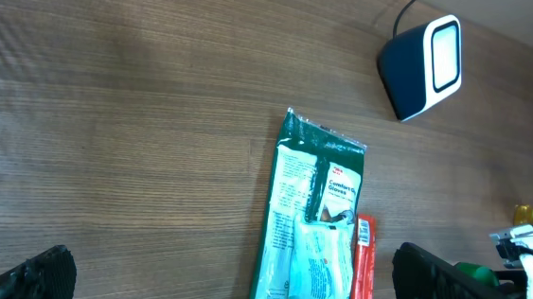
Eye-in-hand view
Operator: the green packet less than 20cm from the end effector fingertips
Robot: no
